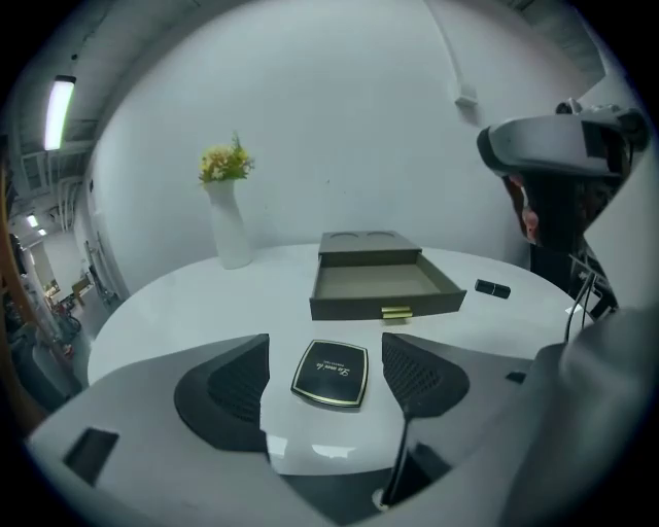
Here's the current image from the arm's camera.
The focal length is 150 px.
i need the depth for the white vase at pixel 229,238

360 mm

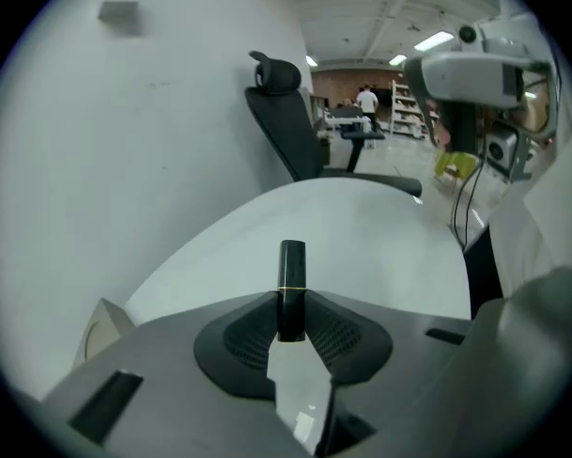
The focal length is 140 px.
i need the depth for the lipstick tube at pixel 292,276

108 mm

